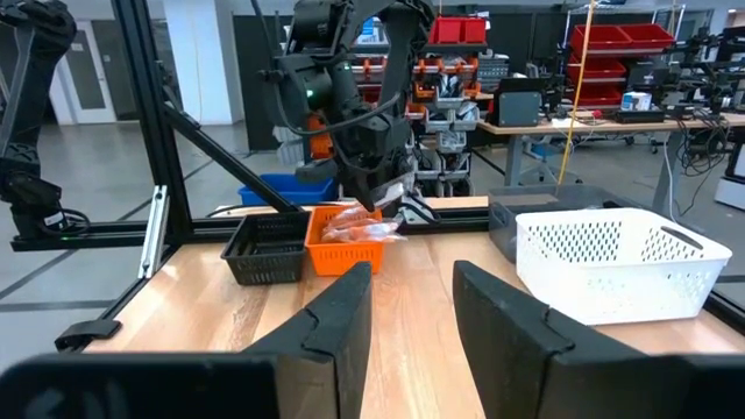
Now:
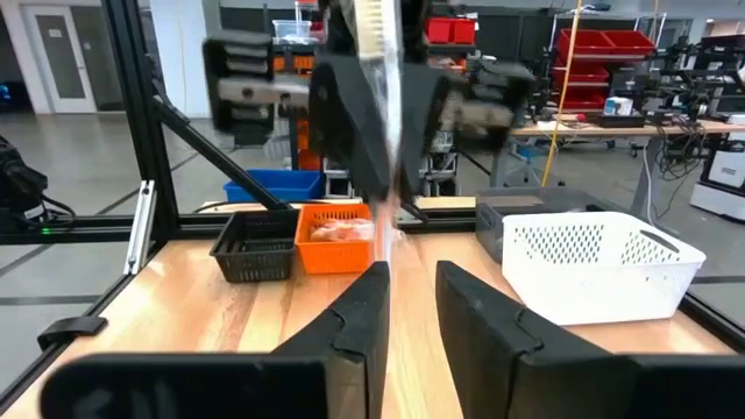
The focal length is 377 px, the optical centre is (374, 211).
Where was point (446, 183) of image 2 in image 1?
[460, 183]
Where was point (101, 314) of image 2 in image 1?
[116, 318]
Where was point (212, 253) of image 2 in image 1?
[223, 256]
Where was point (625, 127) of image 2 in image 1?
[644, 122]
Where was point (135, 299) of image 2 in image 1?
[149, 303]
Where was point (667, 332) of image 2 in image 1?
[692, 332]
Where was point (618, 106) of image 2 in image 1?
[636, 101]
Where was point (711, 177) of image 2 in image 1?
[737, 172]
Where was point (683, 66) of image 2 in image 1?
[705, 59]
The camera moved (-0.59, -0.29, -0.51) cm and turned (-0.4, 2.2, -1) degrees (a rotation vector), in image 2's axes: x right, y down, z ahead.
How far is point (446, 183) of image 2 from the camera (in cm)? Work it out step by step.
In image 1: (460, 183)
Lens distortion: small
Without the rotation = (460, 183) rotated by (0.4, -2.2, 1) degrees = (445, 182)
Parallax in x = 445 - 446 = -1 px, too small to triangulate
Depth ≈ 236.0 cm
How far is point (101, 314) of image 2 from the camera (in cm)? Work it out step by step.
In image 1: (116, 318)
Lens distortion: small
Without the rotation = (116, 318) rotated by (0.4, -2.2, 1) degrees = (93, 313)
Parallax in x = 93 - 101 = -8 px, too small to triangulate
Depth ≈ 45.3 cm
